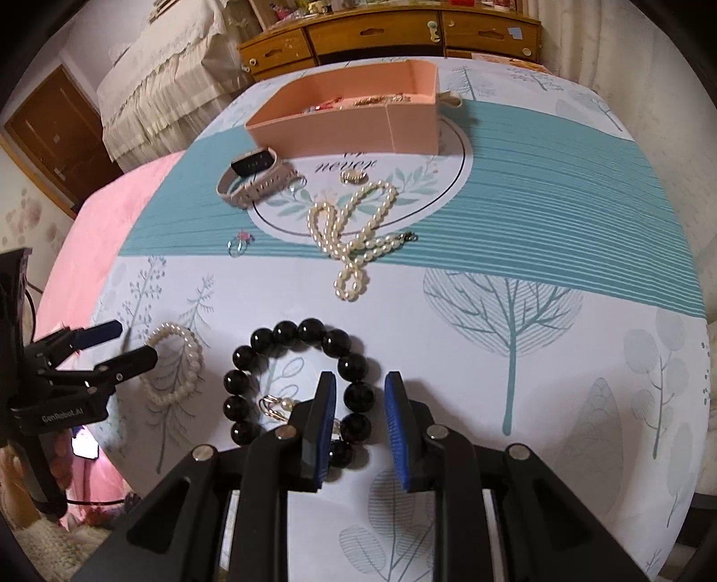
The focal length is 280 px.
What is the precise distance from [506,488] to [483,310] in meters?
0.10

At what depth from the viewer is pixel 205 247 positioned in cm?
20.9

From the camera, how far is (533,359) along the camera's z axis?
0.12 m

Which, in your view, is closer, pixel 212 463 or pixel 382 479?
pixel 212 463

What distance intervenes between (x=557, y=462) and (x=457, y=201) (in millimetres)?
171

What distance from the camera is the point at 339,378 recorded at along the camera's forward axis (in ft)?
0.46

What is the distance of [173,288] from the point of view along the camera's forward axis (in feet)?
0.66

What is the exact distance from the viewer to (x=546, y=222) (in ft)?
0.48

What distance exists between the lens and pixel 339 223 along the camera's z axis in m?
0.18

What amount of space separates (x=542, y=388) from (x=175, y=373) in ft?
0.78

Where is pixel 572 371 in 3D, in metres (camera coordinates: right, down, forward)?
(0.114, 0.034, 0.112)

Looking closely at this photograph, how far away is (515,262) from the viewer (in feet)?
0.47

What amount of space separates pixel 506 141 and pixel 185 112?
1.54 meters

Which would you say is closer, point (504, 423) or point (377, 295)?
point (504, 423)

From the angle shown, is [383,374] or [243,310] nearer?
[383,374]

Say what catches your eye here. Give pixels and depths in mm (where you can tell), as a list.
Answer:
- black bracelet [295,381]
- counter [515,291]: 136 mm
- pink tray [340,120]: 180 mm

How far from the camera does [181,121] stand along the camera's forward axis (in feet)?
3.22

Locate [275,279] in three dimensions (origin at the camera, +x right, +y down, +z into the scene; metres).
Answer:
(-0.056, -0.019, 0.175)
